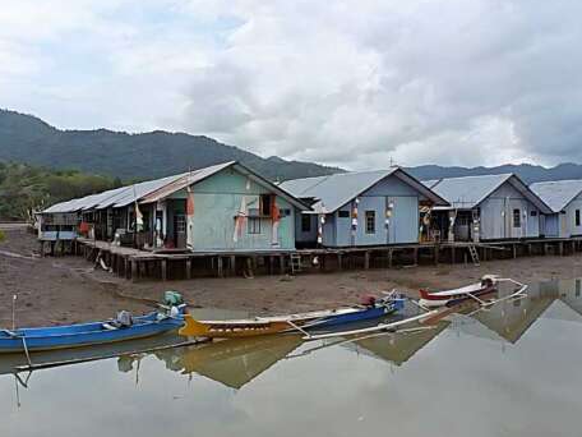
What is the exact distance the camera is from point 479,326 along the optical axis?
61.5 ft

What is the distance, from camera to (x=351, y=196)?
28.4 meters

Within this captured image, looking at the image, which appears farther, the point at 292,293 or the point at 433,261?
the point at 433,261

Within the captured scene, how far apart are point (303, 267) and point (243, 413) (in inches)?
650

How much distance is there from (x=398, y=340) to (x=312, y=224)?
13.9m

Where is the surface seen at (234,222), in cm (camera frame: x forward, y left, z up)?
(2486, 236, -17)

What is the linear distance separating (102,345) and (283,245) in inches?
492

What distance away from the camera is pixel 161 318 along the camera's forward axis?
1552 cm

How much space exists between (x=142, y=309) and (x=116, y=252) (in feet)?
23.2

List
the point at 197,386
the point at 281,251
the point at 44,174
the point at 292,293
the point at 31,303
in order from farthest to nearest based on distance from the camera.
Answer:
the point at 44,174 → the point at 281,251 → the point at 292,293 → the point at 31,303 → the point at 197,386

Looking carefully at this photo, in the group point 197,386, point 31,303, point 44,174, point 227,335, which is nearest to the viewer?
point 197,386

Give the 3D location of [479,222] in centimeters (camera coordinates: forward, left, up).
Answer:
(3395, -990, -21)

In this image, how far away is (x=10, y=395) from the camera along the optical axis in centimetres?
1158

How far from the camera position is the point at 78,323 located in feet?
51.9

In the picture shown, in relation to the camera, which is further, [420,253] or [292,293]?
[420,253]

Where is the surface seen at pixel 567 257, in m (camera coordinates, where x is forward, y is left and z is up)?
(37.01, -15.65, -2.18)

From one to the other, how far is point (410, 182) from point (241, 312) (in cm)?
1427

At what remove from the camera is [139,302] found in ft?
64.6

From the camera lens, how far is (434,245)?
102ft

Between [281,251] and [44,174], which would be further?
[44,174]

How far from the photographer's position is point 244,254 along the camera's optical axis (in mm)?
24714

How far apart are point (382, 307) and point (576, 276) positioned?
53.7 feet

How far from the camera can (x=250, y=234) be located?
82.9 ft
